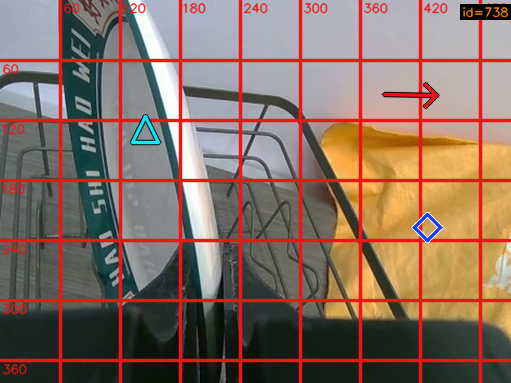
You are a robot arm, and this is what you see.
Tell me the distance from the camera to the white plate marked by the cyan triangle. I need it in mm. approx. 206 mm
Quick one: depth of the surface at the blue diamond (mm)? approx. 404 mm
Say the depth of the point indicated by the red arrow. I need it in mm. approx. 435 mm
